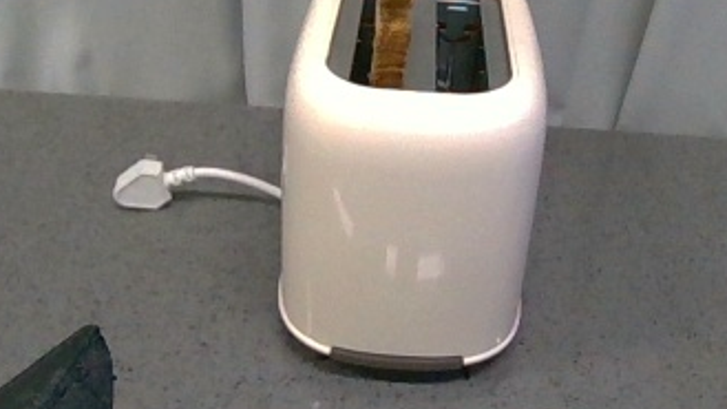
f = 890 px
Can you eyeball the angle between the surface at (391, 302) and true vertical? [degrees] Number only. 2
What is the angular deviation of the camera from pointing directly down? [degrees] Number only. 56
